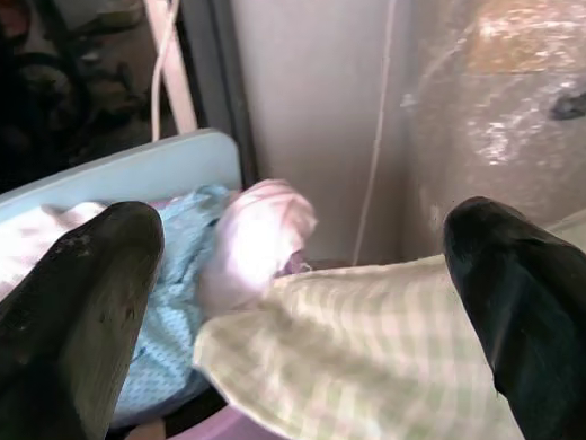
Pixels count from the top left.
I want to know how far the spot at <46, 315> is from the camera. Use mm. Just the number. 60
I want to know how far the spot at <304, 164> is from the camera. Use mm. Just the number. 1018
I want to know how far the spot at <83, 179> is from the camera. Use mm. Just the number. 555
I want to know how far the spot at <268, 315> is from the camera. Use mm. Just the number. 408
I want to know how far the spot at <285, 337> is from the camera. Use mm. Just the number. 371
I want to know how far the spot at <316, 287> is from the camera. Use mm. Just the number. 387
